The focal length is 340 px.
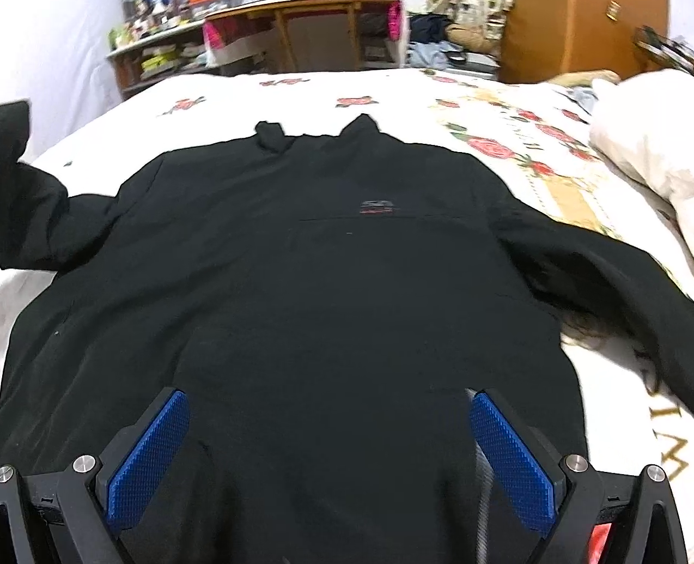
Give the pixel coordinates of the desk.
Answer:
[306,12]

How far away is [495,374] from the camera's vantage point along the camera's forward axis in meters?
0.20

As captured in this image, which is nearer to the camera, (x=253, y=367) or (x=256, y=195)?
(x=253, y=367)

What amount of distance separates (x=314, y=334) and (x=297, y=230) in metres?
0.12

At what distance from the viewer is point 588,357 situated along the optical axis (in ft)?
0.80

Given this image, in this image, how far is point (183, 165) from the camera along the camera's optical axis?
1.307 feet

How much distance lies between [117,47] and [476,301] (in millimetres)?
2105

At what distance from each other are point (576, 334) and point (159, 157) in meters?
0.56

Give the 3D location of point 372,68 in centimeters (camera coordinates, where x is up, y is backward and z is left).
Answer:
(100.3, -134.8, -13.3)

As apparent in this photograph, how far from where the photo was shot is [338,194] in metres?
0.35

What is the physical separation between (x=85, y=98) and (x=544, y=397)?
2.02m

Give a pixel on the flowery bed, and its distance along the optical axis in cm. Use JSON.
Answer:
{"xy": [519, 111], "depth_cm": 74.5}

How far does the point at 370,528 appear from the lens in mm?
128

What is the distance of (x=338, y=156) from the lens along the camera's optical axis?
0.40 meters

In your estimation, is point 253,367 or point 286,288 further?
point 286,288

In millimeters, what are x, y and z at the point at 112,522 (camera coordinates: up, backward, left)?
(-54, -46, 52)

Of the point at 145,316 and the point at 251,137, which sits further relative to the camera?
the point at 251,137

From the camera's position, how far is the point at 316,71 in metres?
1.53

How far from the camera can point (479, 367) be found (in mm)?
199
